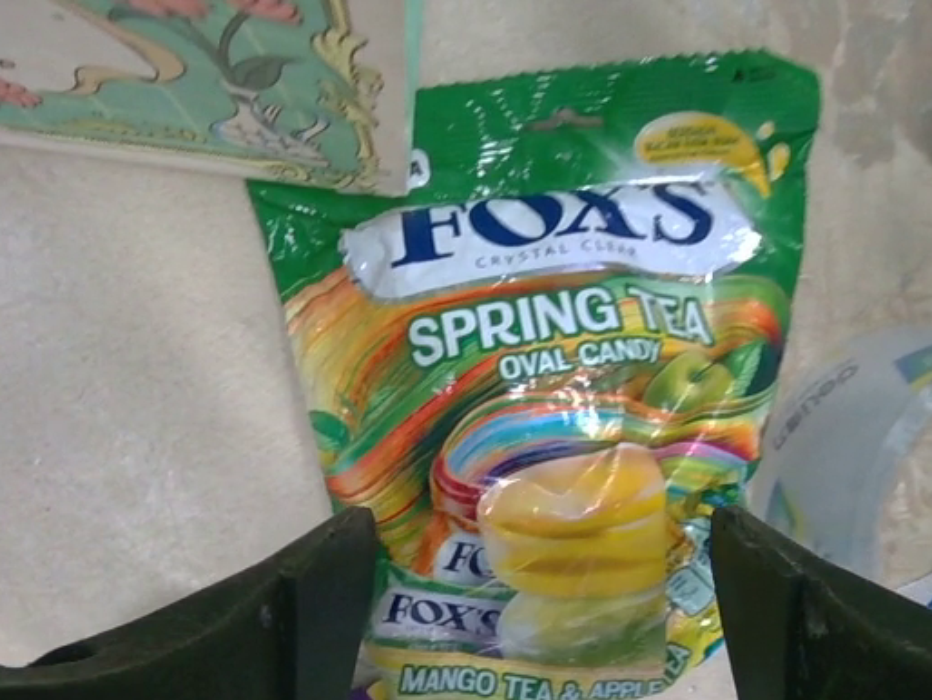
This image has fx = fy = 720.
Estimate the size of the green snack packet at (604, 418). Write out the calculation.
Real size ≈ 14.2 cm
Edge pixels: (518, 77), (671, 682)
Size in the image = √((671 − 518)² + (682 − 77)²) = 624 px
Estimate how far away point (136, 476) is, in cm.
17.3
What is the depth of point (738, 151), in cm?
16.9
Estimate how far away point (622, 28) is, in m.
0.18
